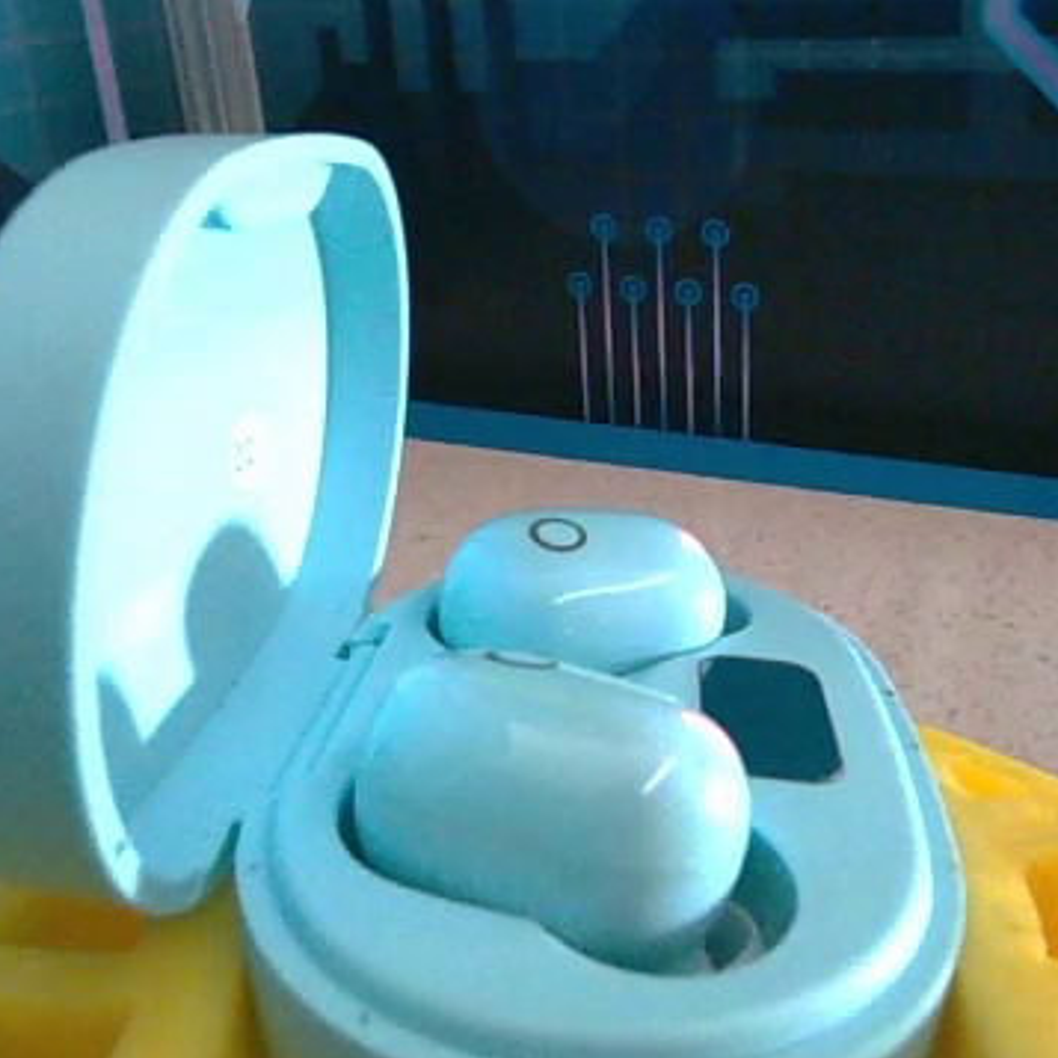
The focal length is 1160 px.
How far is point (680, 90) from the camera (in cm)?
67.3
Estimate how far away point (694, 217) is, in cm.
69.9
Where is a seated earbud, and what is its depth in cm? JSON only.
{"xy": [531, 789], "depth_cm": 5.4}
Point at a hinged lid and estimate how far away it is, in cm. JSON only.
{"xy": [155, 481], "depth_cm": 6.6}
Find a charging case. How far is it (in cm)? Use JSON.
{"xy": [149, 671], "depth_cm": 6.6}
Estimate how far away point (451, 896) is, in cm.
5.4
